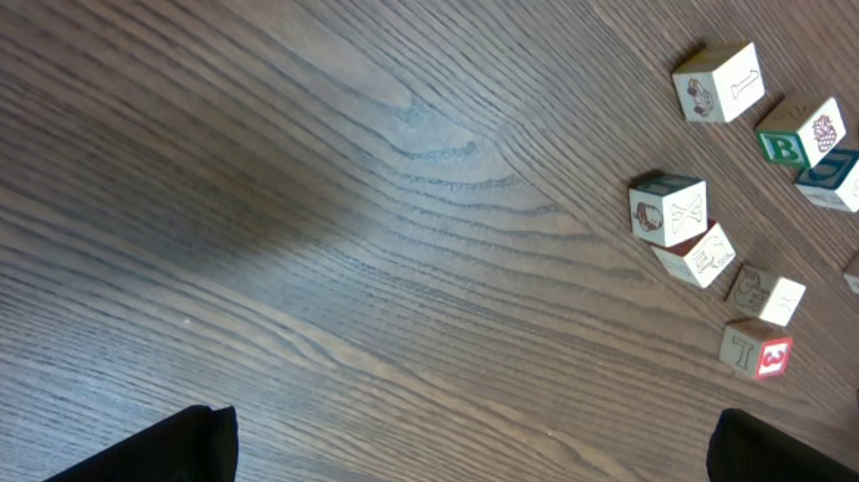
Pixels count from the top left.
Sideways move to line up with the pale cube @ (800, 130), please. Give it in centimetres. Tell me briefly. -> 20.6 cm right, roughly.
What is the depth gap between the gripper fingertips and the pale cube @ (800, 130), along the approach direction only? Give it in centimetres. Tell me briefly. -> Around 21.8 cm to go.
